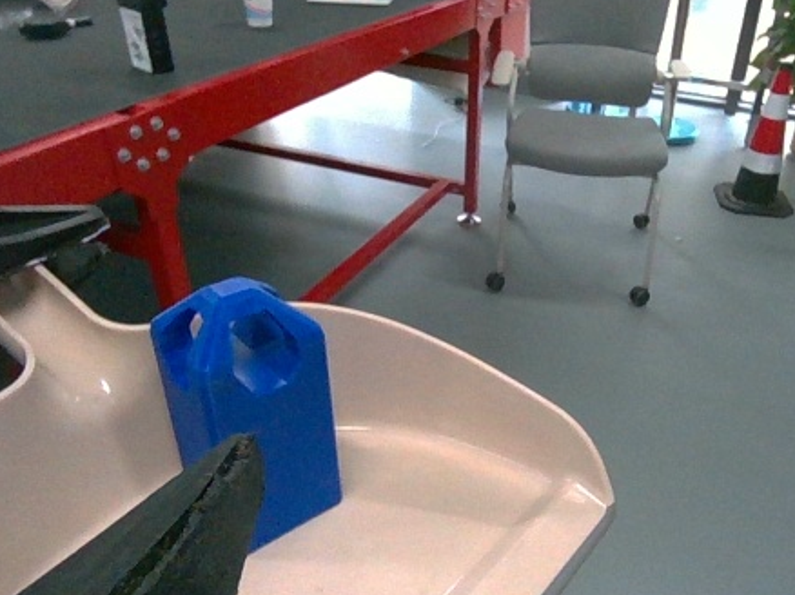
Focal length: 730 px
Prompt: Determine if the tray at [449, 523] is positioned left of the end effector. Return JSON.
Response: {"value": true}

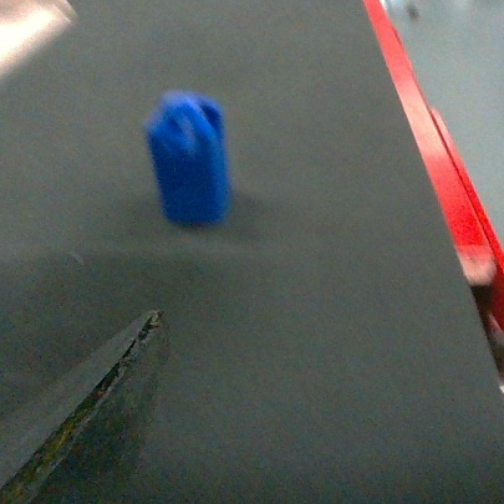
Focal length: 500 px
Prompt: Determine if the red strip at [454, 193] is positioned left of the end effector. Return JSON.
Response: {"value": false}

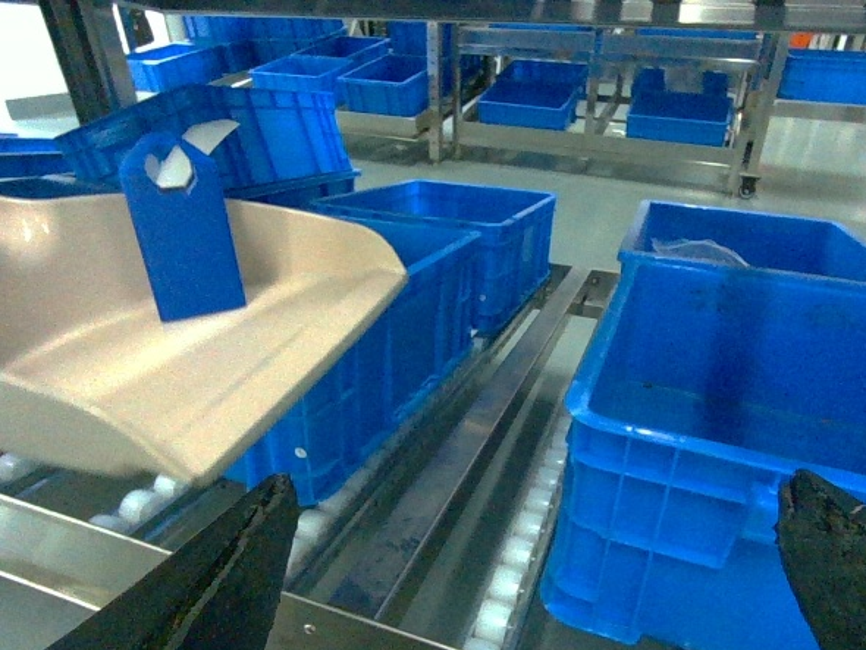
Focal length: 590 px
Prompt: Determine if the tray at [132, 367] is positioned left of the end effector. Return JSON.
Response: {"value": true}

